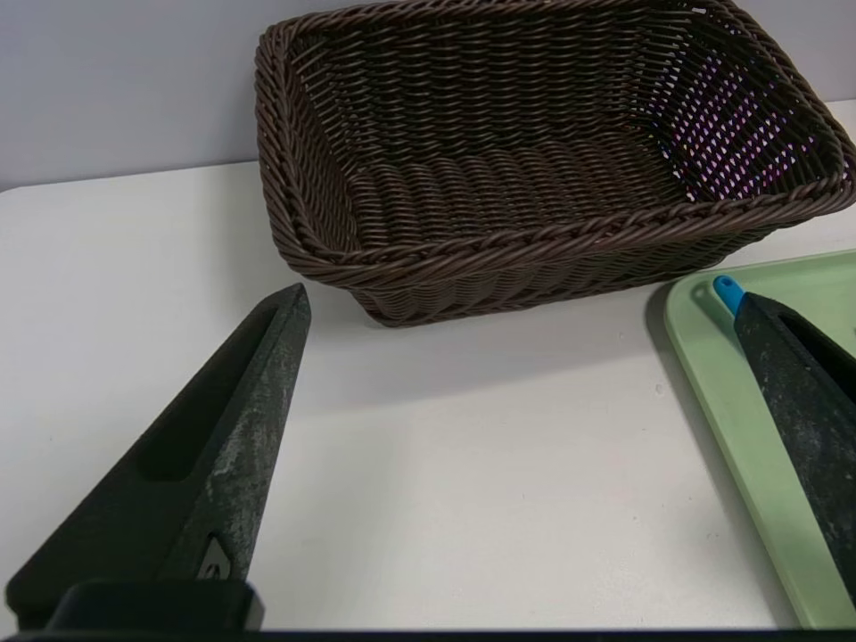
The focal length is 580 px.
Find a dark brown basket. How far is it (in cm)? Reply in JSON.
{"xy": [531, 152], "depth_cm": 41.8}
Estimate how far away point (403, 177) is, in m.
0.400
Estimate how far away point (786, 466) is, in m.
0.301
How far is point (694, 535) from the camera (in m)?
0.283
